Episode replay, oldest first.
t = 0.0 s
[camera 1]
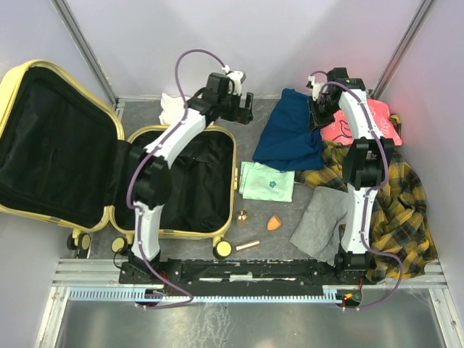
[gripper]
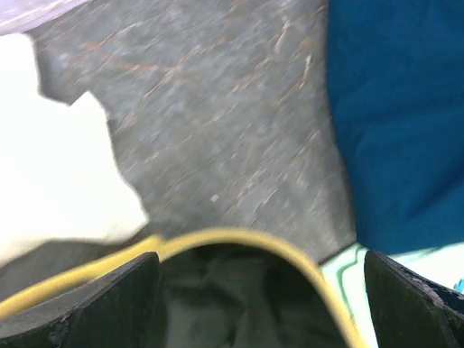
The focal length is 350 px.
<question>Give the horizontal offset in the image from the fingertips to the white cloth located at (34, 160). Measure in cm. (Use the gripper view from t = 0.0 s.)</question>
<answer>19.1cm left.</answer>
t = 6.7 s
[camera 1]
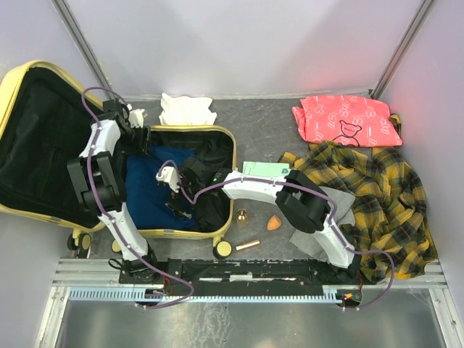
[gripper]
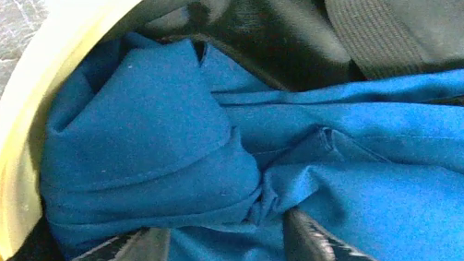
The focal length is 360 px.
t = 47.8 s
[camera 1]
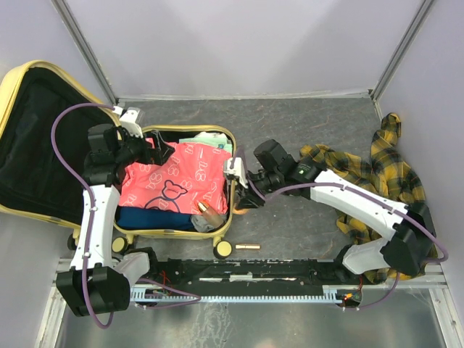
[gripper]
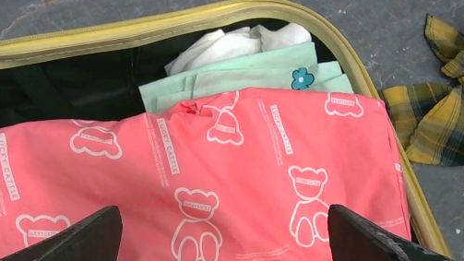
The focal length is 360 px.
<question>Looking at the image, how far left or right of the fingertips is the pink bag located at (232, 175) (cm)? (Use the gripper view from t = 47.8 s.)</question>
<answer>0.6cm right.</answer>
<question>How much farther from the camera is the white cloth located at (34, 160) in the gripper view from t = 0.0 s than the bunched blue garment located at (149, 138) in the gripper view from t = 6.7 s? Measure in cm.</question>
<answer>19.6cm.</answer>
